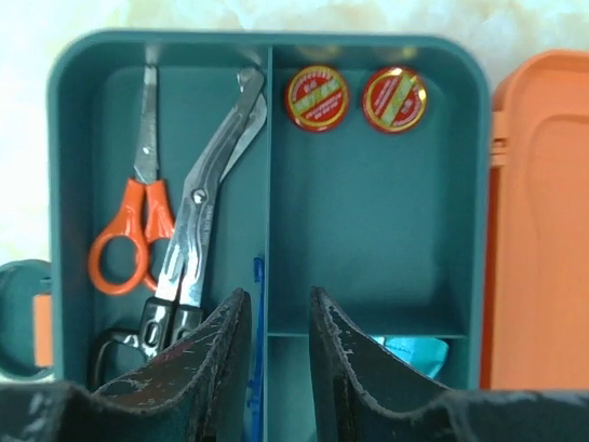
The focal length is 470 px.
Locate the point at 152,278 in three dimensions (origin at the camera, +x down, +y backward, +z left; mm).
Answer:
(23, -188, 57)

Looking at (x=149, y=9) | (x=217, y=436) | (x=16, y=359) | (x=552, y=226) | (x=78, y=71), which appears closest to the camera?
(x=217, y=436)

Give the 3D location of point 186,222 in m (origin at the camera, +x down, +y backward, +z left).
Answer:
(0.001, -0.185, 0.043)

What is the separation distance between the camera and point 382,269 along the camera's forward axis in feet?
0.635

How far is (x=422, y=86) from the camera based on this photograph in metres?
0.184

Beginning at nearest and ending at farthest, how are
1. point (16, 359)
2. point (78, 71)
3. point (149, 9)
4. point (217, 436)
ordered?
point (217, 436), point (78, 71), point (16, 359), point (149, 9)

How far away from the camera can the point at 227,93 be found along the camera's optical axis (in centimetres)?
18.9

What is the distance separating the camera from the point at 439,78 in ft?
0.602

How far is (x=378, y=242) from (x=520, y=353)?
0.288 ft

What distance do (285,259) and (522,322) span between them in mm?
113

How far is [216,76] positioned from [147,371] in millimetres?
136

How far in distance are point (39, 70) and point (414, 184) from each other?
24.3 centimetres

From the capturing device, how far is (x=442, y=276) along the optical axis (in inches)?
7.57

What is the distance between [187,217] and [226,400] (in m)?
0.103

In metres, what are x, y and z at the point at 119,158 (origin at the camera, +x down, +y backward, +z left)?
(-0.025, -0.187, 0.070)

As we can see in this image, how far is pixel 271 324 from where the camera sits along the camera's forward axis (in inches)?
7.07

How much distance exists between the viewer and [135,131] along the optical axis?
188mm

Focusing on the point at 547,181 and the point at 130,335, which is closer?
the point at 130,335

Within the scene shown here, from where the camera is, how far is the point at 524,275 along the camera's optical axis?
0.208 metres

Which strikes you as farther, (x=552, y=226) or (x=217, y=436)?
(x=552, y=226)

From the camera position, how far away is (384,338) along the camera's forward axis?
18.1 cm

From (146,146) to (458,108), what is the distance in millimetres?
124
